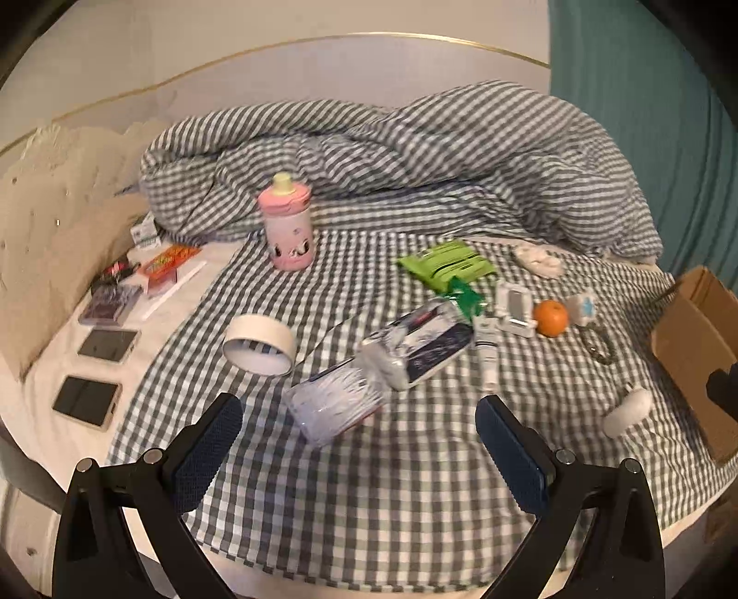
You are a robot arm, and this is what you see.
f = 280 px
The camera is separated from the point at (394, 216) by 0.514 m.
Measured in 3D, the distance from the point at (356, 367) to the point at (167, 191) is 0.501 m.
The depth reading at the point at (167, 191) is 0.428 m.
